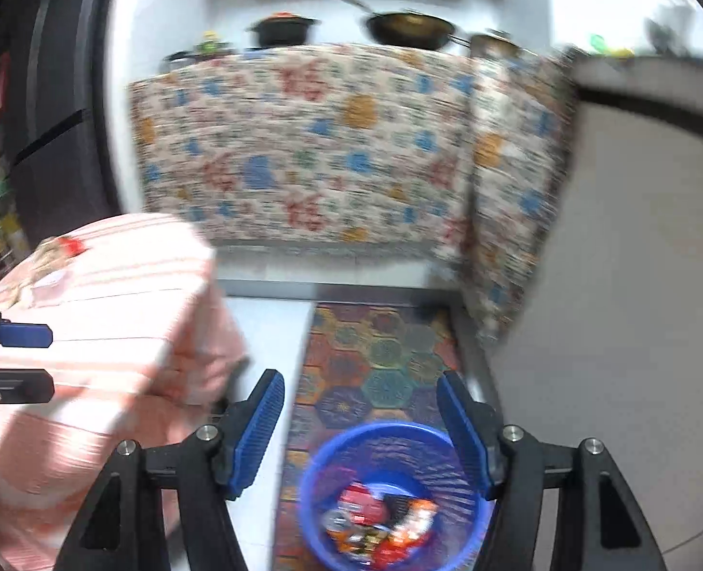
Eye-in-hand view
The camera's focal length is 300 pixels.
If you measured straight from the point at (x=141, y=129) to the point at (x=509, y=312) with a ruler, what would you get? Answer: 1056 mm
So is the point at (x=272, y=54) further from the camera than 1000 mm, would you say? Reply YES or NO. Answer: NO
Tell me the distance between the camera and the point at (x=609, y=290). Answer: 279 mm
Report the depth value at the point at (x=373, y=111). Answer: 588 mm
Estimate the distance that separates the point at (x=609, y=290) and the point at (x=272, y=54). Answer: 794 mm
